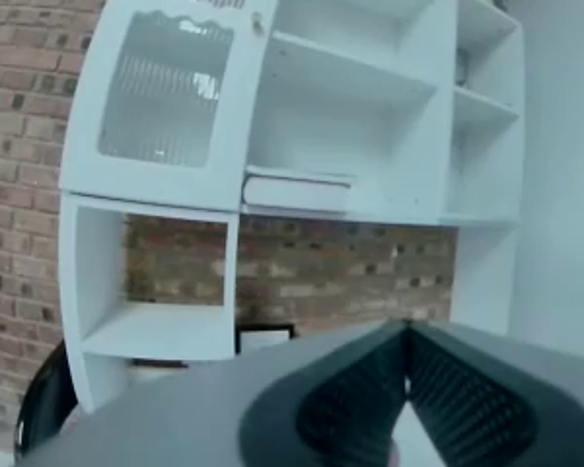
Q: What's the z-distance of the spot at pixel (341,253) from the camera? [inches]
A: 34.6 inches
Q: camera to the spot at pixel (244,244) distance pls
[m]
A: 0.825 meters
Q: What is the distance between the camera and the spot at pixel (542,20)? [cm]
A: 71.2 centimeters
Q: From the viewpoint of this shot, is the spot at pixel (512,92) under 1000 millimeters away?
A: yep
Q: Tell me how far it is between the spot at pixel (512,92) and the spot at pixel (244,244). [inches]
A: 34.4 inches
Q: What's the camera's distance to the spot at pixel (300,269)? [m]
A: 0.862 meters
